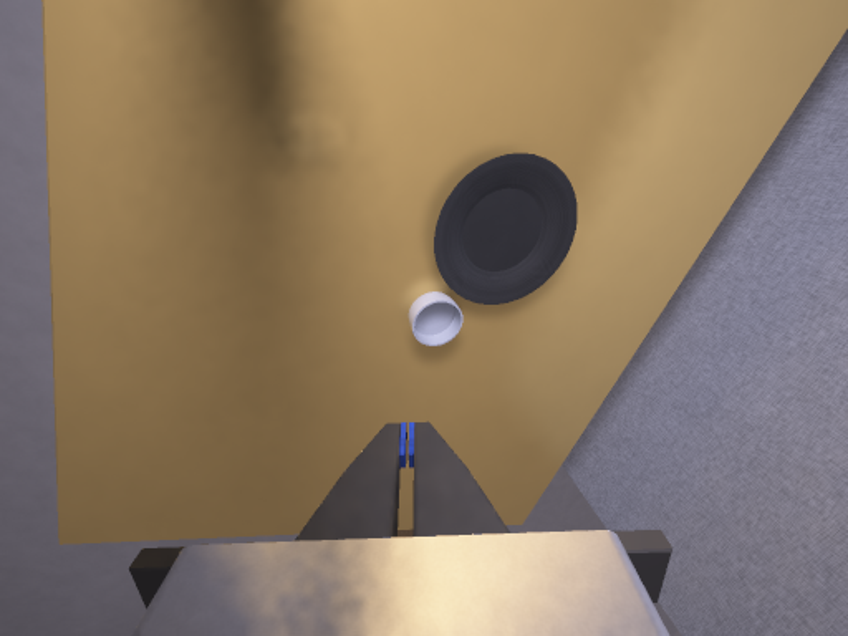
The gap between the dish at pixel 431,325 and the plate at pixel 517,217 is 0.9 centimetres.
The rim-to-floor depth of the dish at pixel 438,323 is 1.8 centimetres.
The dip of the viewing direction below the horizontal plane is 56 degrees.
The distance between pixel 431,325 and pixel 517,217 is 15.0 centimetres.
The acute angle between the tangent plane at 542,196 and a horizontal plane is 23 degrees.
